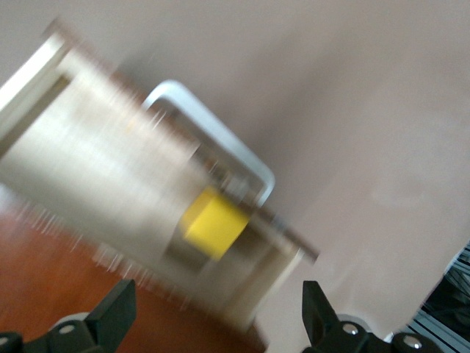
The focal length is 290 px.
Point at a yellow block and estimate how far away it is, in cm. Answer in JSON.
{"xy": [213, 222], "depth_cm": 28.2}
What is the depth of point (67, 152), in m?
0.275
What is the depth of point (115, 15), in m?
0.375
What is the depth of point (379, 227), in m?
0.592
